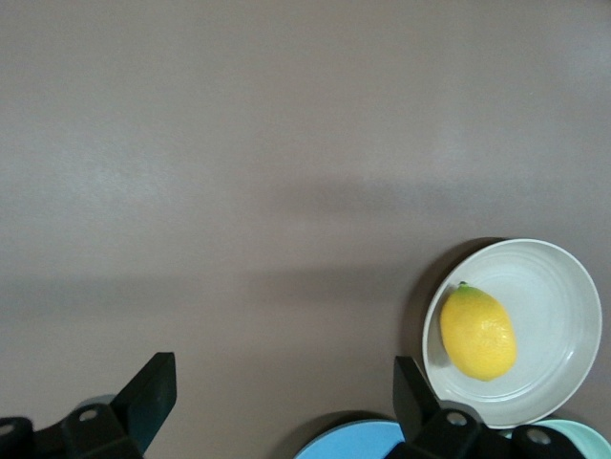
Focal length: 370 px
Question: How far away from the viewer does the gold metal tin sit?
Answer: No gold metal tin in view

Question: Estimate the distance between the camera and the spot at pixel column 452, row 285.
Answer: 36.5 cm

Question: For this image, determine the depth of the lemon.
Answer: 32.2 cm

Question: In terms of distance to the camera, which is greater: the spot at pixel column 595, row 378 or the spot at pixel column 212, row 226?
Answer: The spot at pixel column 595, row 378

